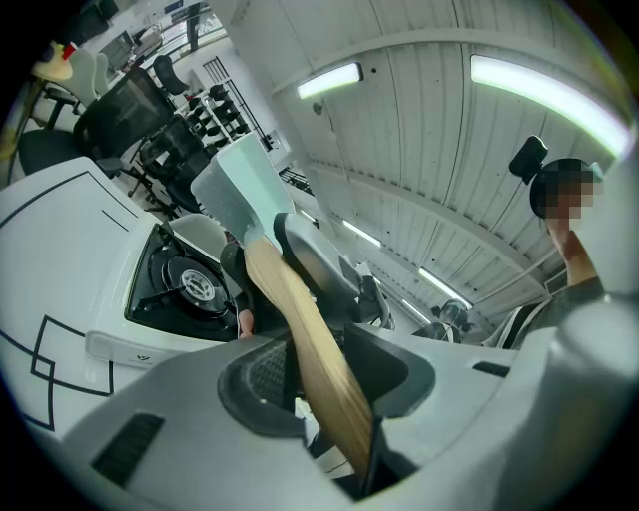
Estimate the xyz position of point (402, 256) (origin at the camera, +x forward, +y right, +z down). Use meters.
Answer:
(3.448, 2.016, 0.072)

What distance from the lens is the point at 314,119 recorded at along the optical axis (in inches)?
89.64

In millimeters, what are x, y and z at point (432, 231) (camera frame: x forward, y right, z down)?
(2125, 1828, -377)

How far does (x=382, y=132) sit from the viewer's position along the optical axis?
5.173ft

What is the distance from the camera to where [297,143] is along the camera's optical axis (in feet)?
10.288

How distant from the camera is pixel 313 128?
2510mm

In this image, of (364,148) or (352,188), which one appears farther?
(352,188)

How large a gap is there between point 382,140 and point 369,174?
729 mm

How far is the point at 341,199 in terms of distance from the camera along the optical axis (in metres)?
3.836

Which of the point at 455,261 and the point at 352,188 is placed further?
the point at 352,188

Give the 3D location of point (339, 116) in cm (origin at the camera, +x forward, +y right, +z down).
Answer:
(184.5, 29.5, -213.7)

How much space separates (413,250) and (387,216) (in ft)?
3.023

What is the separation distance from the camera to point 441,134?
1.041m

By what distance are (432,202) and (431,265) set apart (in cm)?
166.1

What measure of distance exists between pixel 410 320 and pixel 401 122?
5.359m

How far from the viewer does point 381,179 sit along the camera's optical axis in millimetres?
2264

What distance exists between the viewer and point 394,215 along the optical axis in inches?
104.70

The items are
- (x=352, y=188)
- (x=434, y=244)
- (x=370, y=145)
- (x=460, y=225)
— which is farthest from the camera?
(x=352, y=188)

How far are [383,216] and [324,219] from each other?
2195 mm

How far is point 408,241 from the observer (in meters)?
2.841

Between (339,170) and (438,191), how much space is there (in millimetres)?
1962

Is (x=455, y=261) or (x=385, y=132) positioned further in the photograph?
(x=455, y=261)

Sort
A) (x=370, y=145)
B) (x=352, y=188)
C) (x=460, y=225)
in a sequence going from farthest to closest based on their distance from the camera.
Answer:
1. (x=352, y=188)
2. (x=370, y=145)
3. (x=460, y=225)

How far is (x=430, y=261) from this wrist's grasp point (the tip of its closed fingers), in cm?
349.3

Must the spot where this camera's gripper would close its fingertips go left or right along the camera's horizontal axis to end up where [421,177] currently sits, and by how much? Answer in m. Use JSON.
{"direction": "right", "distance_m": 1.322}

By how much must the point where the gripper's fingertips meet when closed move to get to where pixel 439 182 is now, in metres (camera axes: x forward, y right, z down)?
(1.371, 1.465, -0.947)
